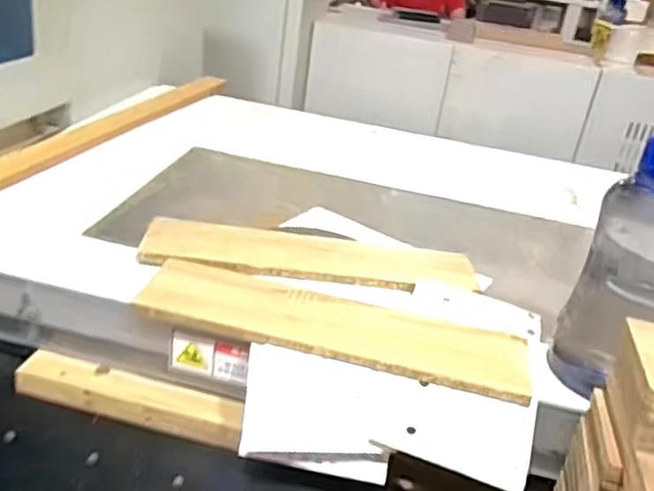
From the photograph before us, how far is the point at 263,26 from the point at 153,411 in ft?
4.93

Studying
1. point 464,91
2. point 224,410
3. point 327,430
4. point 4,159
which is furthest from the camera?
point 464,91

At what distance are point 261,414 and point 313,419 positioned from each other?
4.6cm

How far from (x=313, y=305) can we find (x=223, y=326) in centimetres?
9.1

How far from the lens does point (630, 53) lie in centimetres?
209.0

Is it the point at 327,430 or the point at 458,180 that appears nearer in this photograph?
the point at 327,430

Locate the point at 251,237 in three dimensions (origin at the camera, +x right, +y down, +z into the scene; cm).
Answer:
(-8.3, -0.8, 72.7)

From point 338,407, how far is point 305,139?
24.84 inches

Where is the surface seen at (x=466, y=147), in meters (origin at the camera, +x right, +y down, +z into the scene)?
(0.248, -0.174, 1.182)

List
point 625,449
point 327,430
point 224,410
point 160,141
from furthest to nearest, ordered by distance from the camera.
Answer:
point 160,141
point 224,410
point 327,430
point 625,449

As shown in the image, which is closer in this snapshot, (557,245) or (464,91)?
(557,245)

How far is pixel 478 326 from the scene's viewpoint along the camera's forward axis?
64.8 cm

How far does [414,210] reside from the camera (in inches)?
37.03

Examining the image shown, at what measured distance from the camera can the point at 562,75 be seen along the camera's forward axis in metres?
2.16

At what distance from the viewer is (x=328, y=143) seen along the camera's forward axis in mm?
1120

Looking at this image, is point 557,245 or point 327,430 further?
point 557,245

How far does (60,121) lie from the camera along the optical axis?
3.247 ft

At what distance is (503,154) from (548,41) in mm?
1523

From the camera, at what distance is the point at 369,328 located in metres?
0.63

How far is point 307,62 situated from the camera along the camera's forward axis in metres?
2.14

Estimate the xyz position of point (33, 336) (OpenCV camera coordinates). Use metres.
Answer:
(-0.295, 0.092, 0.666)

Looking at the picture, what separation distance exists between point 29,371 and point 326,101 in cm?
170.6

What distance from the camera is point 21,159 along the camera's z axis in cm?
88.0
